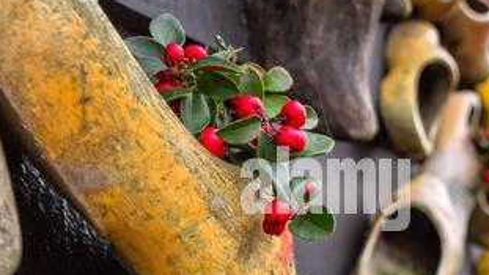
Of the sprig of berries and leaves at (241, 120) and the painted clog at (423, 241), which has the smaller depth?
sprig of berries and leaves
4cm of clearance, enough for the glossy green leaf at (313, 225)? (yes/no)
yes
For this image, determine the depth of the glossy green leaf at (313, 225). In centimeters, please. Round it. Number only.
51
